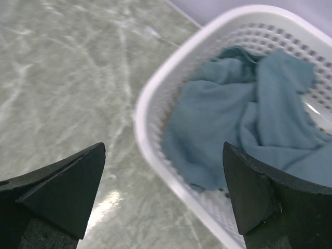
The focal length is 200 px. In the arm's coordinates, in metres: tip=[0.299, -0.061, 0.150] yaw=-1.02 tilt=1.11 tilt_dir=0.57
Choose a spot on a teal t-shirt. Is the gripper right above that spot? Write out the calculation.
Teal t-shirt: pixel (233, 125)
Going straight down, the gripper lands at: (170, 157)
Error right in the picture ≈ 0.075 m
Error up in the picture ≈ 0.038 m
Picture right, in the arm's axes = (cos(yaw), sin(yaw)) = (cos(-1.02), sin(-1.02)) = (0.523, -0.852)
Picture up, in the arm's axes = (-sin(yaw), cos(yaw)) = (0.852, 0.523)
Move = error right × picture right + error up × picture up = 0.075 × (0.523, -0.852) + 0.038 × (0.852, 0.523) = (0.072, -0.044) m
New position = tip + move = (0.299, -0.061) + (0.072, -0.044) = (0.371, -0.105) m
Distance to move = √(0.072² + (-0.044)²) = 0.084 m
Lined up (within 0.02 m)? 0.084 ≥ 0.02, so no
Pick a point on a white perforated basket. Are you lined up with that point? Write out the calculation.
White perforated basket: pixel (280, 28)
Going straight down, the gripper lands at: (170, 157)
Error right in the picture ≈ 0.135 m
Error up in the picture ≈ 0.153 m
Picture right, in the arm's axes = (cos(yaw), sin(yaw)) = (cos(-1.02), sin(-1.02)) = (0.523, -0.852)
Picture up, in the arm's axes = (-sin(yaw), cos(yaw)) = (0.852, 0.523)
Move = error right × picture right + error up × picture up = 0.135 × (0.523, -0.852) + 0.153 × (0.852, 0.523) = (0.201, -0.035) m
New position = tip + move = (0.299, -0.061) + (0.201, -0.035) = (0.500, -0.096) m
Distance to move = √(0.201² + (-0.035)²) = 0.204 m
Lined up (within 0.02 m)? 0.204 ≥ 0.02, so no
